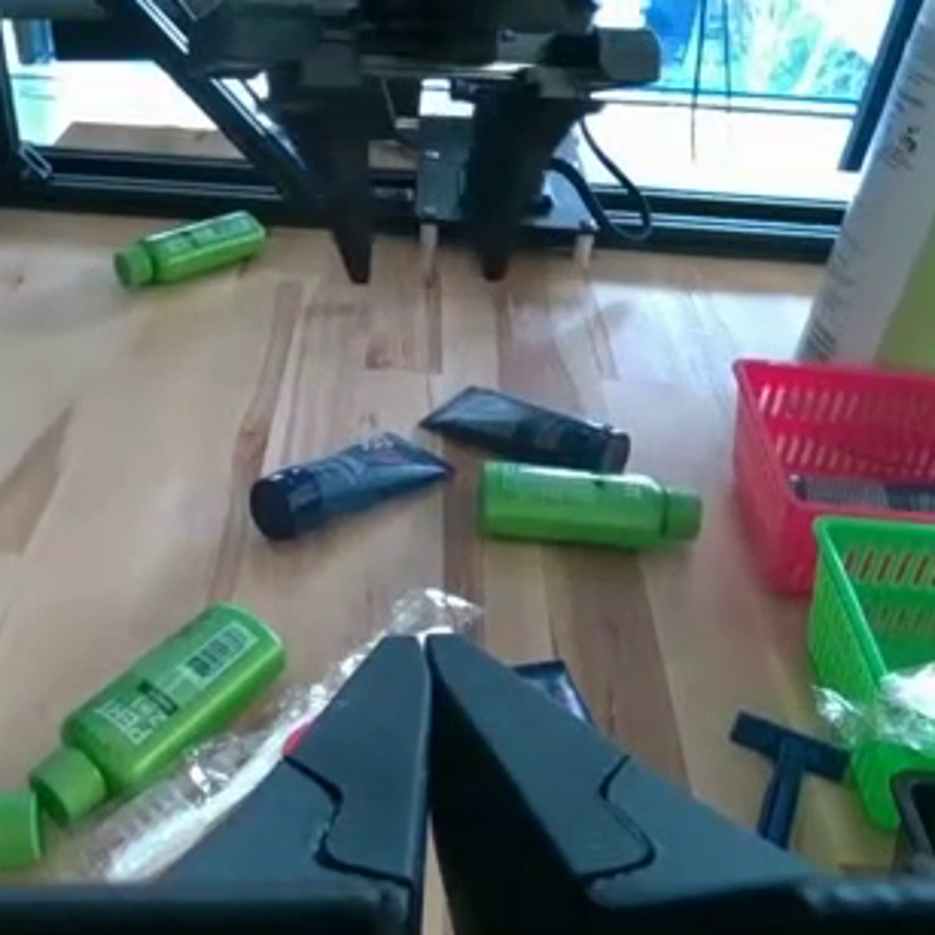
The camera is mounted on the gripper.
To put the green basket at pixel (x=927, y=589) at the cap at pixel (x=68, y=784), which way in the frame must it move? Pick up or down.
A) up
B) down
B
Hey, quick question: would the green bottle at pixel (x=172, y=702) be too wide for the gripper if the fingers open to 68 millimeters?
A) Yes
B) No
B
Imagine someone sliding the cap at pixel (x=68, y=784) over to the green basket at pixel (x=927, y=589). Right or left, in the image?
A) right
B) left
A
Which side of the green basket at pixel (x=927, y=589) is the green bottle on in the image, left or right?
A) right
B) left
B
